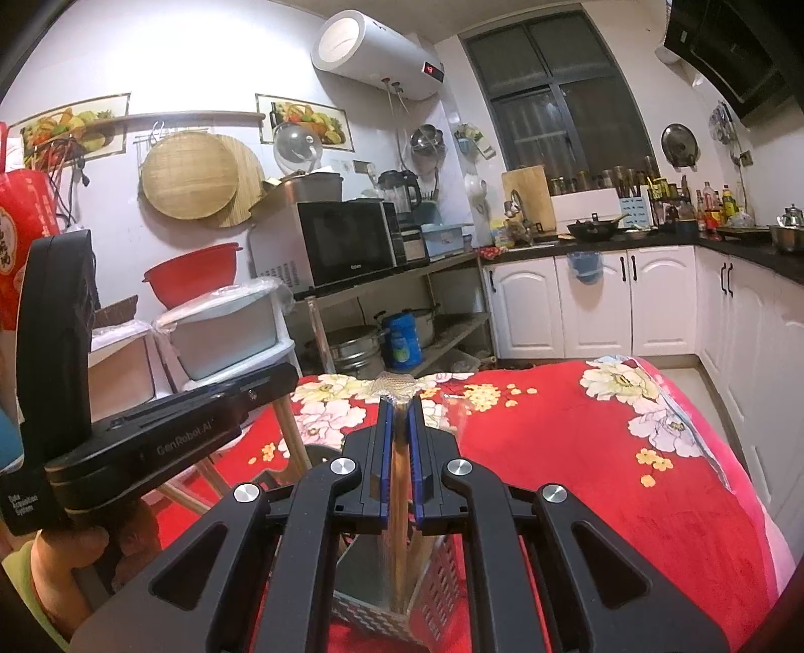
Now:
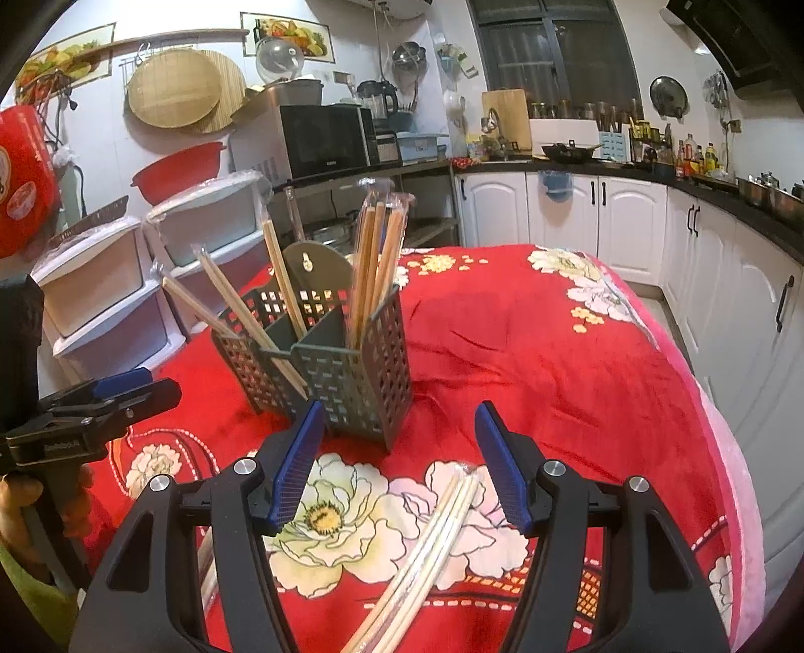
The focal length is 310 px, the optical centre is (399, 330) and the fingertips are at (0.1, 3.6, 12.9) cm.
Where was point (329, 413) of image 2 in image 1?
[364, 624]
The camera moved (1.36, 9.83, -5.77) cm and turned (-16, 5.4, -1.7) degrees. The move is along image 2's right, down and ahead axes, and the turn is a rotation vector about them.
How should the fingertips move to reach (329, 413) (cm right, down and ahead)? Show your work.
In image 1: (364, 624)
Lens distortion: too large to triangulate
Depth ≈ 25.9 cm
Right of the camera ≈ -6.1 cm
Down from the camera ≈ 7.3 cm
From the fingertips = (right, down, depth) − fingertips = (-6.1, 7.3, 25.9) − (0.1, 3.6, 12.9) = (-6.2, 3.7, 13.0) cm
Between the fingers? no
